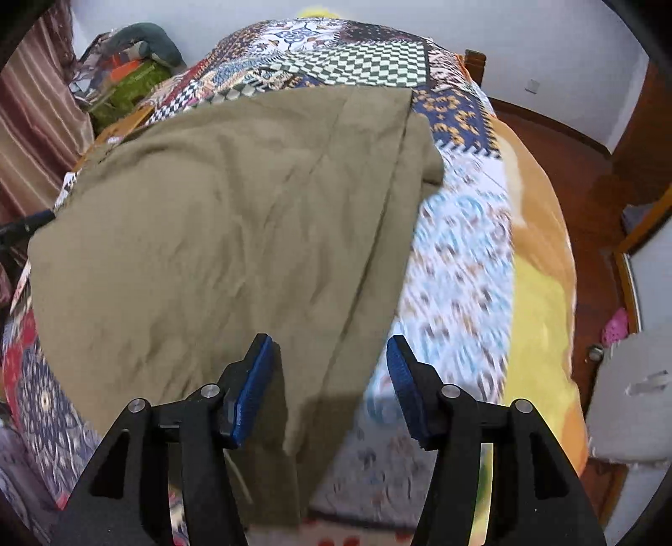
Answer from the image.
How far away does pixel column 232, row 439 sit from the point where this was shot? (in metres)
0.060 metres

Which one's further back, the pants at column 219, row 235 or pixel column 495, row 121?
pixel column 495, row 121

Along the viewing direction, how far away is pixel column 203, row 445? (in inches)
2.1 inches

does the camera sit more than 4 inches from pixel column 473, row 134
yes

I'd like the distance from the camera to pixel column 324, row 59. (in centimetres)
34.5 centimetres

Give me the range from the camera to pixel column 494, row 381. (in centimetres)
10.8 centimetres

